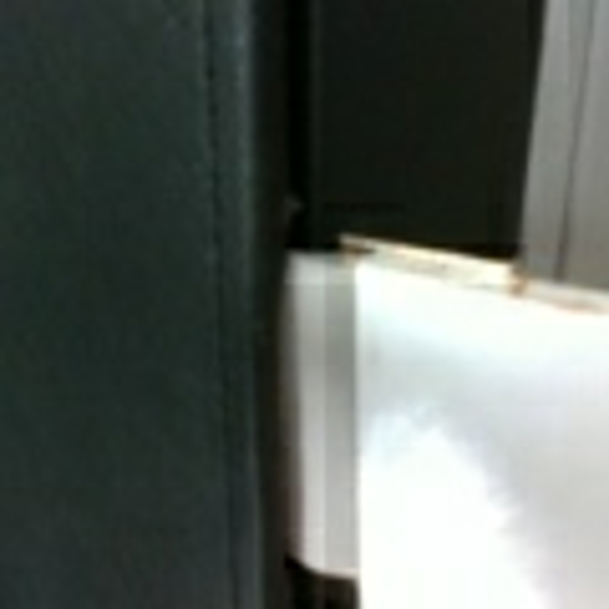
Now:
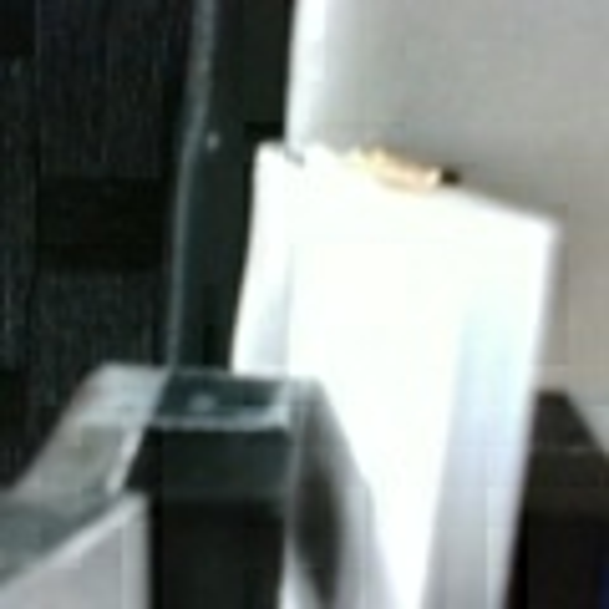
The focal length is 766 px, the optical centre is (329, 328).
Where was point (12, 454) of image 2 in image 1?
out of view
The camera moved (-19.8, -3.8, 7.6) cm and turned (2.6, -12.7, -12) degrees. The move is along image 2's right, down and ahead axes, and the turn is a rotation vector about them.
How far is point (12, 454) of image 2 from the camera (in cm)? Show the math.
In image 1: out of view, so can't triangulate
Depth ≈ 24.9 cm
